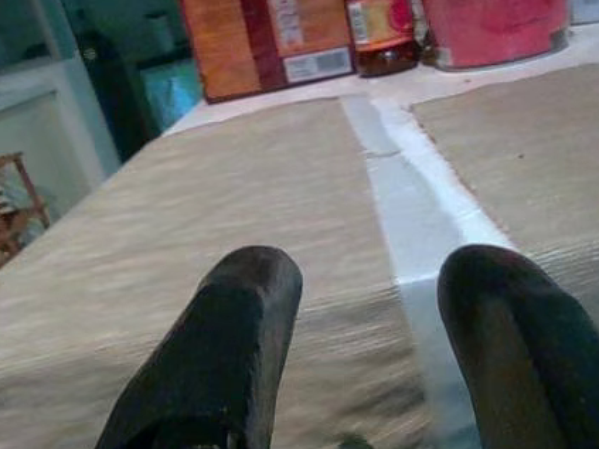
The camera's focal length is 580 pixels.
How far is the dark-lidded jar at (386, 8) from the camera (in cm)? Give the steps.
Real size ~ 5.5 cm
Edges: (348, 15), (411, 4)
Size in pixels = sqrt((411 - 348)**2 + (15 - 4)**2) = 64 px
Distance from the camera = focal length * real size / size in pixels = 580 * 5.5 / 64 = 49.8 cm
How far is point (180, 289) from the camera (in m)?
0.200
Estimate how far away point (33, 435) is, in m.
0.178
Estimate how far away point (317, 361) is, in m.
0.169
